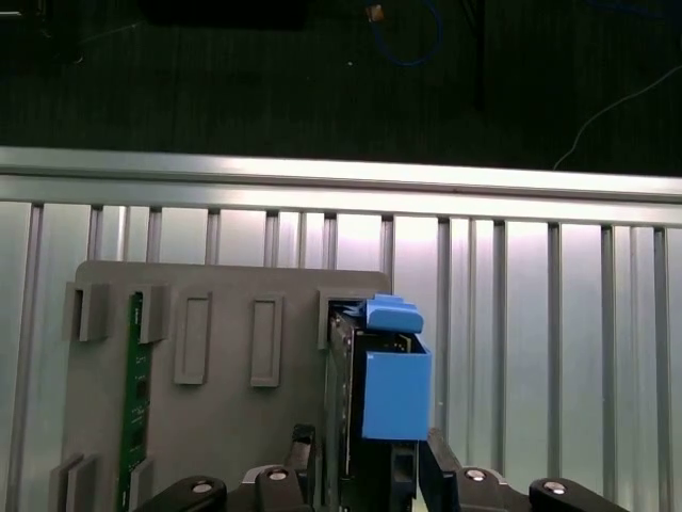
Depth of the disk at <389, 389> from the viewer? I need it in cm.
About 12.6 centimeters from the camera.
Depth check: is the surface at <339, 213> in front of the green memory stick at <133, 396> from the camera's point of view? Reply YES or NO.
NO
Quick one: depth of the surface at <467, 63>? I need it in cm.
Maybe 113.3 centimeters.
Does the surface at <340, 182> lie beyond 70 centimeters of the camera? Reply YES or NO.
NO
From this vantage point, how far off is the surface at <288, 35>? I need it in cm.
Somewhere near 110.3 centimeters.
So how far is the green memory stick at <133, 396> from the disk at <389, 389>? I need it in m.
Roughly 0.187 meters in a straight line.
